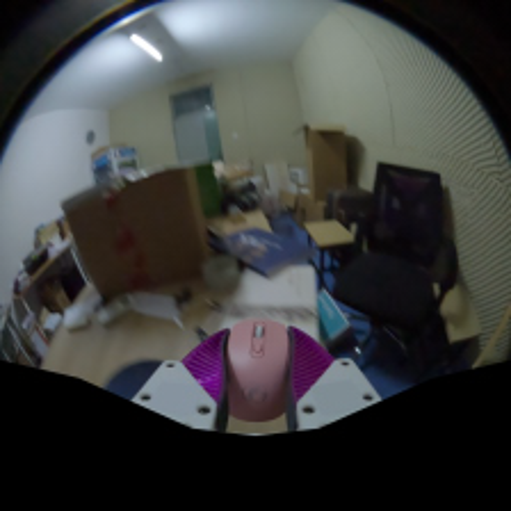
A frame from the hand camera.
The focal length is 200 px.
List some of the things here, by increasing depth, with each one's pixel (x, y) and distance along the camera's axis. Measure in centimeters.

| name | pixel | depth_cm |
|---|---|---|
| dark blue round mat | [126, 382] | 25.3 |
| white paper | [288, 297] | 41.2 |
| large cardboard box | [147, 233] | 47.4 |
| white paper | [147, 304] | 47.5 |
| black office chair | [407, 265] | 85.3 |
| green box | [208, 188] | 99.6 |
| teal box | [334, 322] | 103.1 |
| wooden stool | [327, 233] | 137.6 |
| tall cardboard box | [325, 144] | 166.2 |
| white box | [297, 176] | 307.5 |

